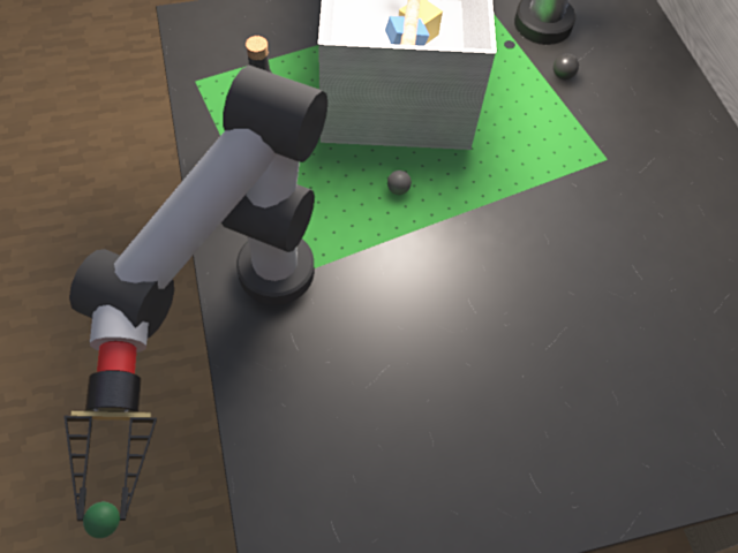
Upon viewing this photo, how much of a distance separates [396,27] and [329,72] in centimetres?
23.9

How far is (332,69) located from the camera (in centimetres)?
110.7

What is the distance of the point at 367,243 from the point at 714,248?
560 millimetres

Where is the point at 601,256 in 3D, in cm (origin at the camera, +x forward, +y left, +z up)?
(116.3, -37.0, 3.2)

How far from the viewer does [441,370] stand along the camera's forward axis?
3.458 feet

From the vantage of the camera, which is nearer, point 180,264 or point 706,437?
point 180,264

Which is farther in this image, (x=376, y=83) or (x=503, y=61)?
(x=503, y=61)

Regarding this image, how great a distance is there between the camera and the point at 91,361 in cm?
191.1

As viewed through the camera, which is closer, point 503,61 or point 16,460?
point 503,61

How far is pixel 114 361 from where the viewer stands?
879 millimetres

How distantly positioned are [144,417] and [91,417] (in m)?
0.060

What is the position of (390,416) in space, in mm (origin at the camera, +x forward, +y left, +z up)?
(1016, -30, -196)

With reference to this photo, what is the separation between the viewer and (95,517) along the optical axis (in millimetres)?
808

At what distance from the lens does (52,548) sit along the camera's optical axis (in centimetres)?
167.7

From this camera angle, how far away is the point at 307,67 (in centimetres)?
134.1

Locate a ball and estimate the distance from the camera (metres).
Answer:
[399,182], 1.174 metres

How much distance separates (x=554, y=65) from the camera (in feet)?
4.377

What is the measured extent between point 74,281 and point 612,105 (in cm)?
96.8
